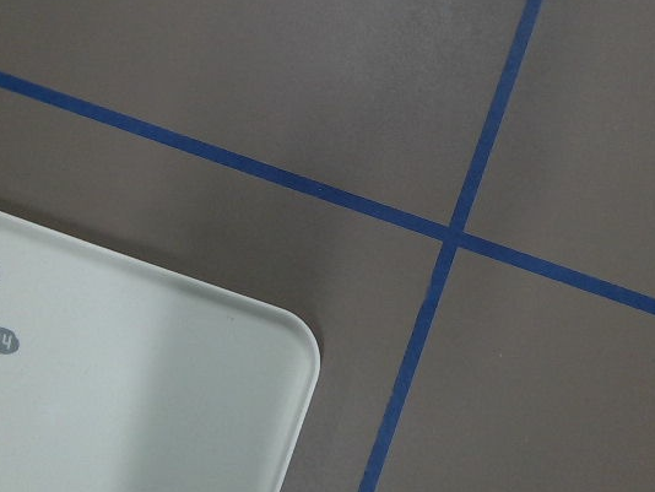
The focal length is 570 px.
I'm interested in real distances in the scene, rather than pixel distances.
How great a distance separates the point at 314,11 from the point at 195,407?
27.4 cm

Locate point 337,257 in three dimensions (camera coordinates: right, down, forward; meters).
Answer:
(0.007, 0.007, 0.372)

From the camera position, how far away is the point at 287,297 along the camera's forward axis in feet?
1.220

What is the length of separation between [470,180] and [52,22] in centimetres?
30.2

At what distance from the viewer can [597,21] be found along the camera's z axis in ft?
1.231

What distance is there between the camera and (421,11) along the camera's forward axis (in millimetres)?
377

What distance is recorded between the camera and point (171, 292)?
0.370 meters

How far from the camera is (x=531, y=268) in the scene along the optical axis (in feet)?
1.217

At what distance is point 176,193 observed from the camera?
37.5cm

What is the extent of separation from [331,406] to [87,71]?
10.87 inches

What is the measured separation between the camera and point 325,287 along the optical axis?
0.372m

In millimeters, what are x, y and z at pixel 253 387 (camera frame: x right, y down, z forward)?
(-48, 91, 368)

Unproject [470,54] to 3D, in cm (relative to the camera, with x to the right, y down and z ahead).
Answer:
(9.6, -12.8, 37.6)

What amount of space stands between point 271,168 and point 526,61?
0.185 meters

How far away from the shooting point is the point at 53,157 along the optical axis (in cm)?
37.6

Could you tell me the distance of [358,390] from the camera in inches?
14.53

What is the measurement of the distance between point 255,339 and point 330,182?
11.4cm

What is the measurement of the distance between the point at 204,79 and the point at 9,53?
0.443ft
